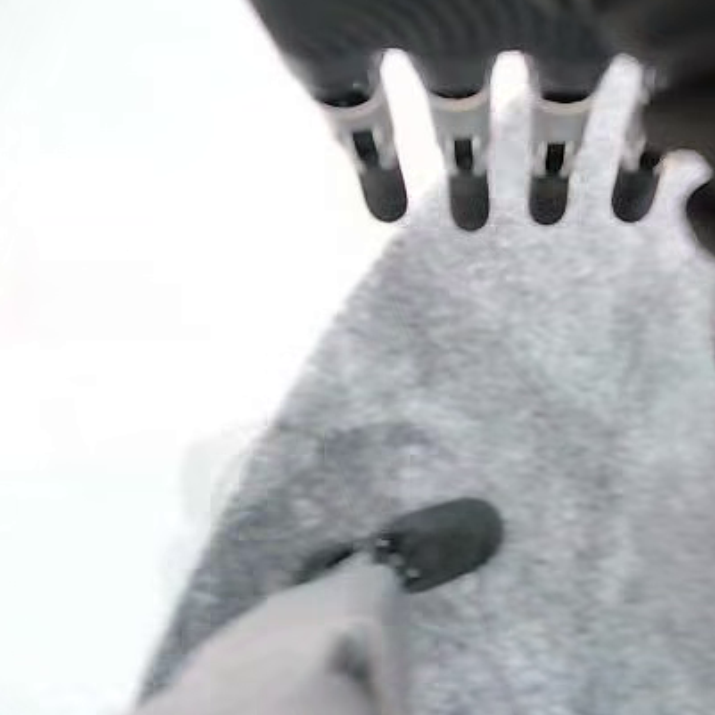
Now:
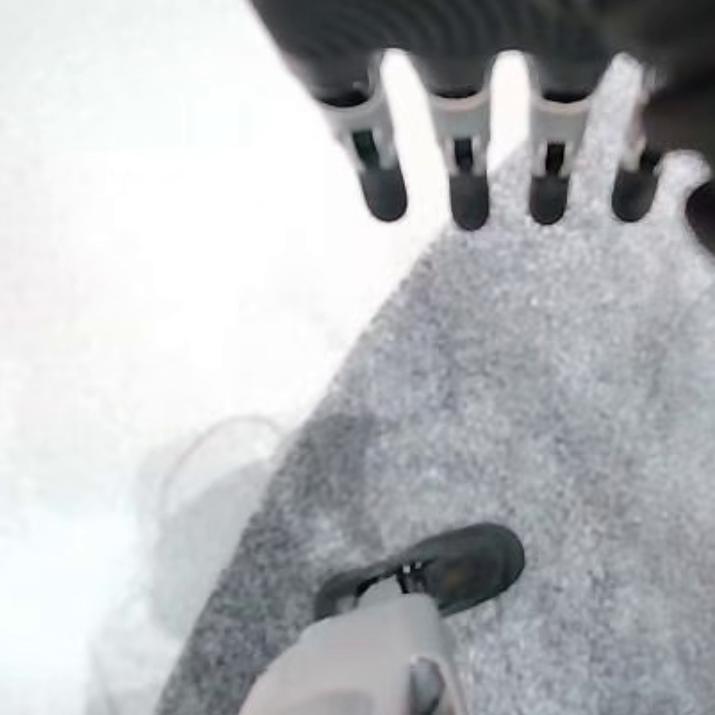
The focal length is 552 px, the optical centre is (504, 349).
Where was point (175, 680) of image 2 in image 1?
[160, 654]
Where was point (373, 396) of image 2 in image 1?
[348, 375]
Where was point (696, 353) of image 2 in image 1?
[677, 324]
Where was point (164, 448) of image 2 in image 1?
[144, 432]
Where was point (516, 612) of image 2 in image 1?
[497, 585]
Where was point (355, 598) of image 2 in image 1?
[331, 572]
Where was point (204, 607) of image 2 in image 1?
[185, 583]
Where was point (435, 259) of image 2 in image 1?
[408, 239]
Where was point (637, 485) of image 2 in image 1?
[619, 457]
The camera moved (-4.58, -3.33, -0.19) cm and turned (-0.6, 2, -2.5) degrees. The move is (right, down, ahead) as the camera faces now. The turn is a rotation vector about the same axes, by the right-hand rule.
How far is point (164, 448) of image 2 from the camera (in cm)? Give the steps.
Same point in image 1: (144, 432)
Lens distortion: small
Corrected for the turn = (144, 432) rotated by (0.6, -2, 2.5) degrees = (113, 411)
Shift in x = 113 - 164 = -51 px
Pixels from centre = 113 - 504 = -391 px
Depth = (focal length × move right - pixels from centre × move ahead) / shift = (552 × (-4.58) - (-391) × (-0.19)) / (-51) = (-2528.16 - 74.29) / (-51) = -2602.45 / (-51) = 51.0 cm
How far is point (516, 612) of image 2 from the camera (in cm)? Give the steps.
Same point in image 1: (497, 585)
Lens distortion: small
Corrected for the turn = (497, 585) rotated by (0.6, -2, 2.5) degrees = (468, 578)
Shift in x = 468 - 516 = -48 px
Pixels from centre = 468 - 504 = -36 px
Depth = (focal length × move right - pixels from centre × move ahead) / shift = (552 × (-4.58) - (-36) × (-0.19)) / (-48) = (-2528.16 - 6.84) / (-48) = -2535 / (-48) = 52.8 cm
